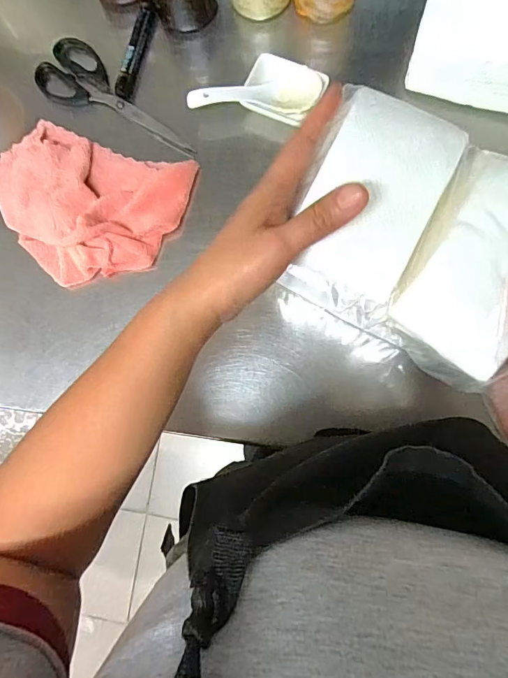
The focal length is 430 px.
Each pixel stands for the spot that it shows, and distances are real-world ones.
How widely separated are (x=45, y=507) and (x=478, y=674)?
0.743 ft

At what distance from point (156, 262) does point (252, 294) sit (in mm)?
215

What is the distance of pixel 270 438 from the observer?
0.429m

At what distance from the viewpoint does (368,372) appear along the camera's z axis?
1.387 feet

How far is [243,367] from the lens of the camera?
0.433 m

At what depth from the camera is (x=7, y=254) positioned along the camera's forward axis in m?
0.460

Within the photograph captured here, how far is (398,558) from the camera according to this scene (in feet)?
0.595

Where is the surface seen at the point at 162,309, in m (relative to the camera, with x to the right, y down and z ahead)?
(-0.058, -0.019, 0.273)

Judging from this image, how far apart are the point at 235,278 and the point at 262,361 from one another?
0.607 ft

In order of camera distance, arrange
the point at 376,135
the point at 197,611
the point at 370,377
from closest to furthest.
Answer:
the point at 197,611, the point at 376,135, the point at 370,377

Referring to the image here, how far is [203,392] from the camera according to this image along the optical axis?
0.424m

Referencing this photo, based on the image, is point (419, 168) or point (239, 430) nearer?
point (419, 168)

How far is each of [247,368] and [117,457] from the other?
18.2 cm

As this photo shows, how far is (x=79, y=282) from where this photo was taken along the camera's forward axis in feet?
1.478

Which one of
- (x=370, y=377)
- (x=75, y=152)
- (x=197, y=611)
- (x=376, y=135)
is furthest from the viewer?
(x=75, y=152)

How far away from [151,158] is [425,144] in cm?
29.9

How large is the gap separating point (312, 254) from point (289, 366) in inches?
6.61

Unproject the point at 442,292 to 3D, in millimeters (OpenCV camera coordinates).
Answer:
(119, -29, 273)

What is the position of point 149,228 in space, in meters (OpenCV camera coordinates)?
(-0.106, -0.112, 0.442)

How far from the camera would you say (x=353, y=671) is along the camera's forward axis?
0.469 feet

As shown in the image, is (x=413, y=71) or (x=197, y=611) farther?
(x=413, y=71)

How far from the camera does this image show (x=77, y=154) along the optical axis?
464mm

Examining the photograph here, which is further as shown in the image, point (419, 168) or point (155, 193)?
point (155, 193)
